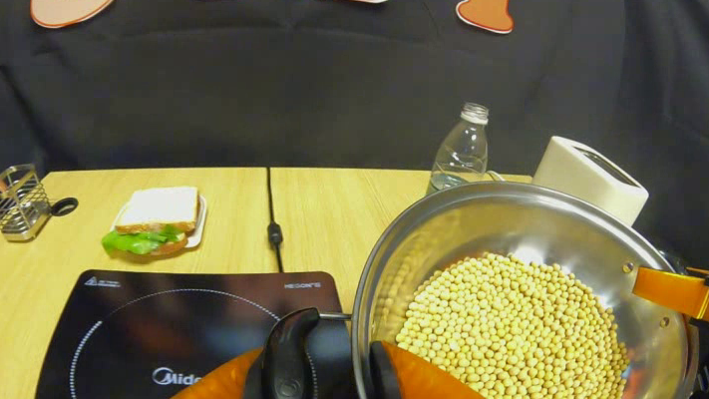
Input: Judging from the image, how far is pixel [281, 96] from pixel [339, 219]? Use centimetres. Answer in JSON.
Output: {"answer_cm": 27.1}
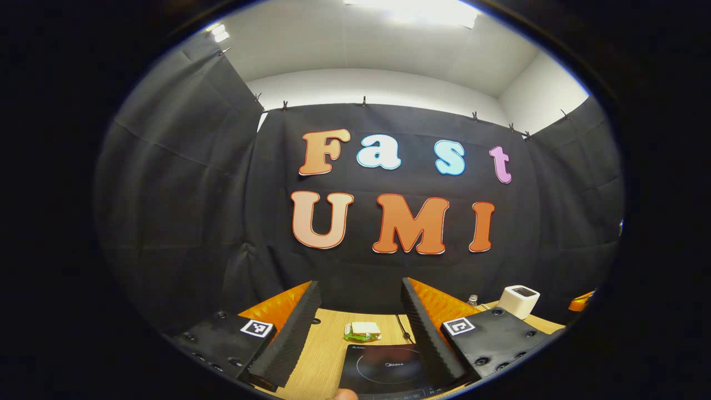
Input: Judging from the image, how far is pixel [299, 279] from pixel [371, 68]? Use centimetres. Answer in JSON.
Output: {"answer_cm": 197.1}
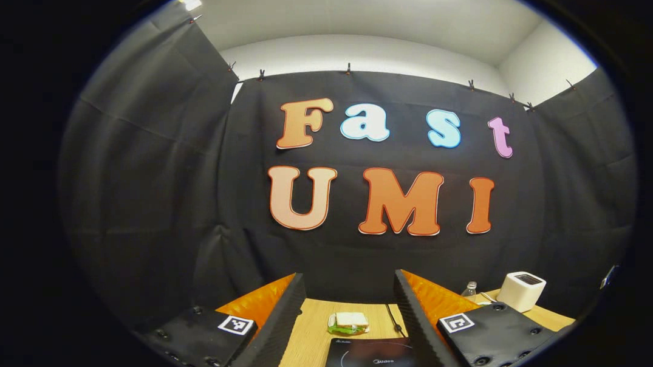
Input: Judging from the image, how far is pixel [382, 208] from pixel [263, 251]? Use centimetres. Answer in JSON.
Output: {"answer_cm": 58.0}
